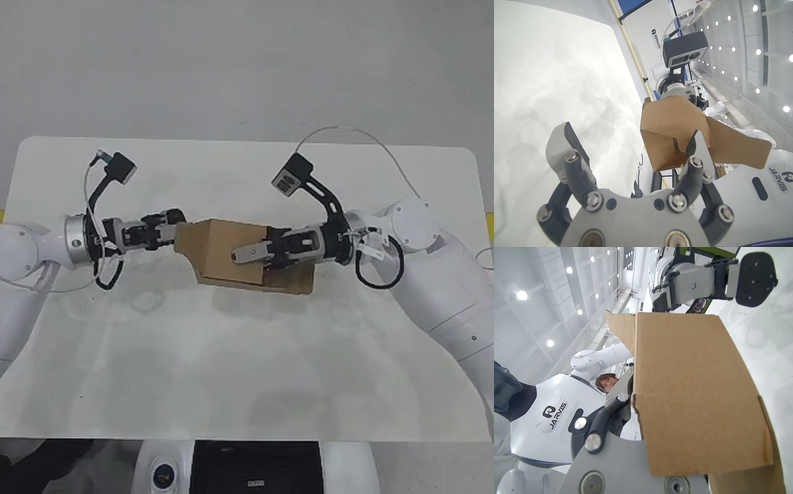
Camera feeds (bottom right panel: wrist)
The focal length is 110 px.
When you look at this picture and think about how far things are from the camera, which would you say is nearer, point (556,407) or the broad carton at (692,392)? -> the broad carton at (692,392)
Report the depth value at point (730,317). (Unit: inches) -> approximately 12.4 in
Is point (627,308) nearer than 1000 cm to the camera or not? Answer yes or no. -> yes
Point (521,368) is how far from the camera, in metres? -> approximately 3.372 m
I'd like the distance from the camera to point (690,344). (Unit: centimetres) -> approximately 8.3 cm
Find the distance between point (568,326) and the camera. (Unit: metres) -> approximately 4.457 m
